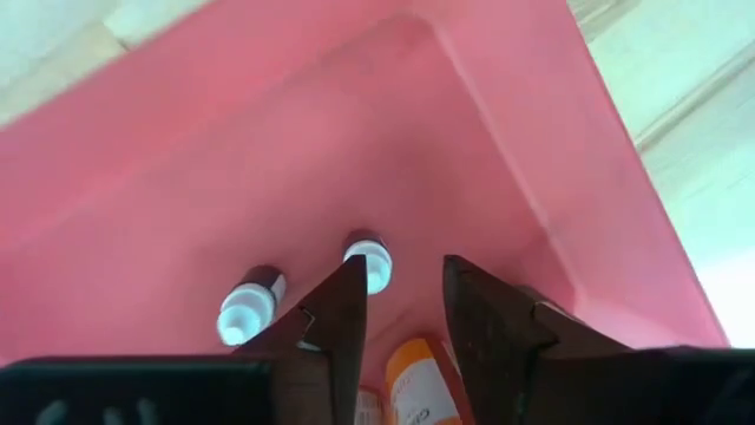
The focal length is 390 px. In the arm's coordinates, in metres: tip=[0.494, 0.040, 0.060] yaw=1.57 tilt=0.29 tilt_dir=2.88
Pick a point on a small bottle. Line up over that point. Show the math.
Small bottle: pixel (253, 300)
Going straight down, the gripper lands at: (388, 241)
Gap right in the picture ≈ -0.051 m
Gap up in the picture ≈ -0.015 m
Picture right, in the arm's axes = (cos(yaw), sin(yaw)) = (cos(1.57), sin(1.57)) = (0.001, 1.000)
Picture up, in the arm's axes = (-sin(yaw), cos(yaw)) = (-1.000, 0.001)
Move = gap right × picture right + gap up × picture up = -0.051 × (0.001, 1.000) + (-0.015) × (-1.000, 0.001) = (0.015, -0.051) m
Goal = tip + move = (0.494, 0.040) + (0.015, -0.051) = (0.509, -0.011) m
Length of the move = √(0.015² + (-0.051)²) = 0.053 m
Already lined up (within 0.02 m)? 0.053 ≥ 0.02, so no
